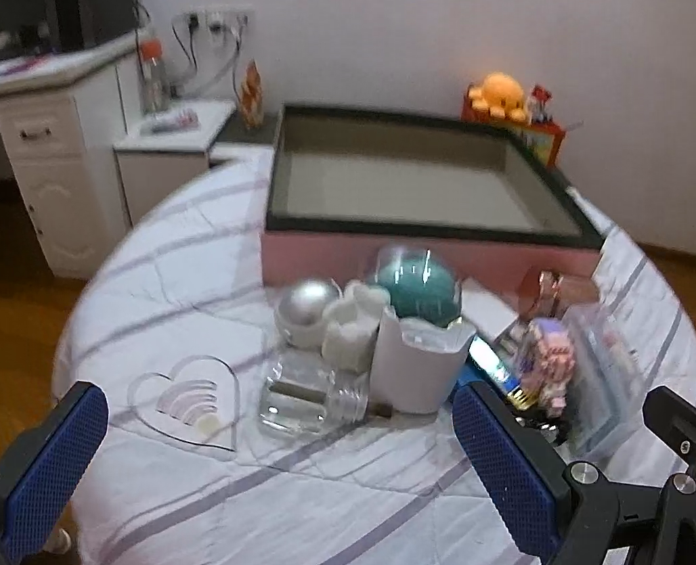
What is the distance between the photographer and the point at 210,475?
0.194 m

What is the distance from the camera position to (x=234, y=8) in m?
1.107

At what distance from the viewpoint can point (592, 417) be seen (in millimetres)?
203

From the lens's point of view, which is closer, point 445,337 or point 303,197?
point 445,337

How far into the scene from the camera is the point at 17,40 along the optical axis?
0.989 meters

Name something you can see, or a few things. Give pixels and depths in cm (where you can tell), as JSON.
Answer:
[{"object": "pink open box", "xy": [332, 256], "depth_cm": 29.4}, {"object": "silver ball", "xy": [305, 304], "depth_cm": 24.5}, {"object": "white cup", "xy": [417, 367], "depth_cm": 22.4}, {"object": "white desk", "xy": [17, 101], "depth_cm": 76.0}, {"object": "round table", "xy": [321, 530], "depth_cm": 18.2}, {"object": "clear glass bottle", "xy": [307, 400]}]

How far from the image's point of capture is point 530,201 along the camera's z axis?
0.413 meters

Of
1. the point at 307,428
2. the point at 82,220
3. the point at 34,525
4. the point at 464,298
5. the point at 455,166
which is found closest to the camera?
the point at 34,525

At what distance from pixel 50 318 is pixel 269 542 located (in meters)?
1.257

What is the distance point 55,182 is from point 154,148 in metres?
0.313

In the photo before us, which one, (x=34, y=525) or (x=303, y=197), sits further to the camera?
(x=303, y=197)

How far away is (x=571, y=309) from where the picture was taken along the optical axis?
24.6 cm

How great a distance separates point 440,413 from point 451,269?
3.82 inches

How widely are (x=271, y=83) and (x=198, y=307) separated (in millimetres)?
1239

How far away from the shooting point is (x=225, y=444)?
209 mm

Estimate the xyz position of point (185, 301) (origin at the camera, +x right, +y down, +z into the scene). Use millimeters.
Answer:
(-115, 14, 280)

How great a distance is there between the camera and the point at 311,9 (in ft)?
3.691

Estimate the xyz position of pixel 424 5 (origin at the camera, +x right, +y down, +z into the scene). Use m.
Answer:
(0.286, -0.876, 1.117)
